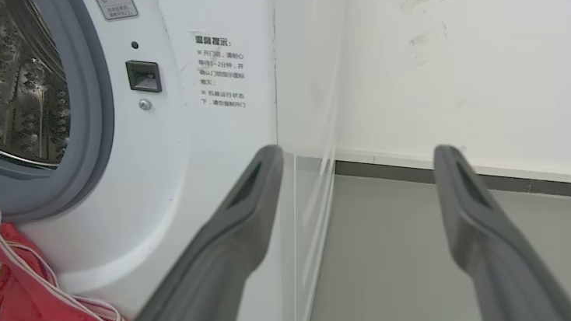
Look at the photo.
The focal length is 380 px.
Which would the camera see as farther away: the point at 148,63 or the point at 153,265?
the point at 153,265
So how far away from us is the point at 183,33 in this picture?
24.6 centimetres
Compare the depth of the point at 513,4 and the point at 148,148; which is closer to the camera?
the point at 148,148
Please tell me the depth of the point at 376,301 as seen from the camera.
69.2 centimetres
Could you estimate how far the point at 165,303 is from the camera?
7.3 centimetres
